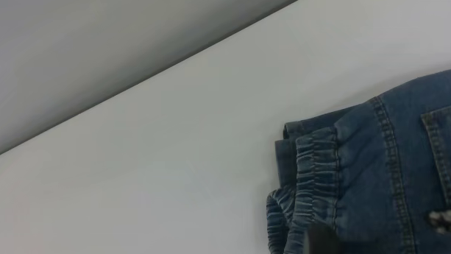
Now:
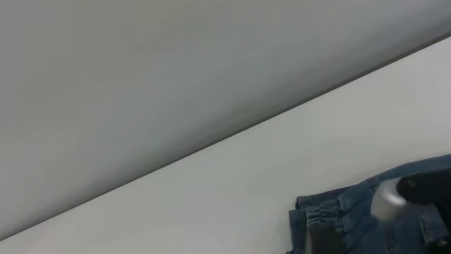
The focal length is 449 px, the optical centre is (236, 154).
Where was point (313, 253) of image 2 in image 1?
on the gripper
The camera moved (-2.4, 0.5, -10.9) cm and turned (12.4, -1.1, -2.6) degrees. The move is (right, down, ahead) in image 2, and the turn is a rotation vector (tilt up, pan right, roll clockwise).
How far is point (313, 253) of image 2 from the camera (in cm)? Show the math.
In image 1: it moves with the camera, so can't triangulate
Depth ≈ 11.0 cm
